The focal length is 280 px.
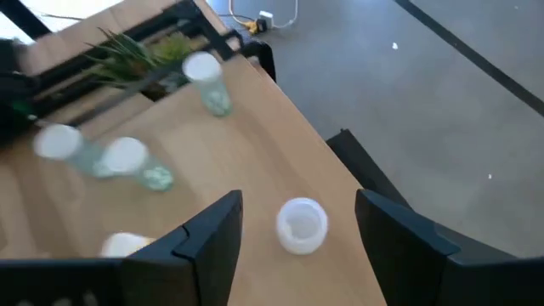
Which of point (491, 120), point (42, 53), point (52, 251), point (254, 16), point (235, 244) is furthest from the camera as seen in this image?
point (254, 16)

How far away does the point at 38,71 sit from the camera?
48.0cm

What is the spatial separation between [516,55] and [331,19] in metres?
1.002

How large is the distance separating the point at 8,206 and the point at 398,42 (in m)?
1.693

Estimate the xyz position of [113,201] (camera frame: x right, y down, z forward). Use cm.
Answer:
(-14.2, 4.2, 23.8)

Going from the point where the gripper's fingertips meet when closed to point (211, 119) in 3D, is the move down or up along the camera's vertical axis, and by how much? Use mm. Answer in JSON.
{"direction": "up", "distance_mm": 52}

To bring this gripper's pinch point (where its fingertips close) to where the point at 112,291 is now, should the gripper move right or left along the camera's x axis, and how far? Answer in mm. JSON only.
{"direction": "left", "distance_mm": 32}

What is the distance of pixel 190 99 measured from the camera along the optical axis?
0.903 feet

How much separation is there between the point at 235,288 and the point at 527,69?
1.881 metres

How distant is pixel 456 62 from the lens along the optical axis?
1456 millimetres

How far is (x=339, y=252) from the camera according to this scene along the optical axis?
0.708ft

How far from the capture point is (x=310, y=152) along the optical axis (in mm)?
248

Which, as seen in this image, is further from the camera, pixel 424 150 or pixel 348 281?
pixel 424 150

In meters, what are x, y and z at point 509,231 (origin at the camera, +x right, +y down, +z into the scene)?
(0.964, 0.323, 1.134)

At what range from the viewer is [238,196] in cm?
9.9

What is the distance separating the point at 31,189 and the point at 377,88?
1397 mm

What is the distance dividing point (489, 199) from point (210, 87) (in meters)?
1.390

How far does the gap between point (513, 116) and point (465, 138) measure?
28.3 cm

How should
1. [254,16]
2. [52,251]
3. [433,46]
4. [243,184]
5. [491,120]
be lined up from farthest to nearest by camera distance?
1. [254,16]
2. [433,46]
3. [491,120]
4. [52,251]
5. [243,184]

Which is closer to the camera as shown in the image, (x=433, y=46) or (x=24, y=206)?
(x=24, y=206)

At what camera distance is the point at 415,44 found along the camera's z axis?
4.960 ft

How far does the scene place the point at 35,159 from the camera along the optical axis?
1.387 ft

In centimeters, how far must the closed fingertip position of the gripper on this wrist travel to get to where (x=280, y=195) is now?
12.6

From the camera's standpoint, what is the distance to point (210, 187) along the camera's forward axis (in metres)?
0.239

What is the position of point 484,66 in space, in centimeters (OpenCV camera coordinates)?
(109.3, -46.0, 143.8)

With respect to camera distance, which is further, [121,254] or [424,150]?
[424,150]

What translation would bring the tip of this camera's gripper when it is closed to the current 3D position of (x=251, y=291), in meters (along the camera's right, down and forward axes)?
(-0.030, 0.084, 0.097)
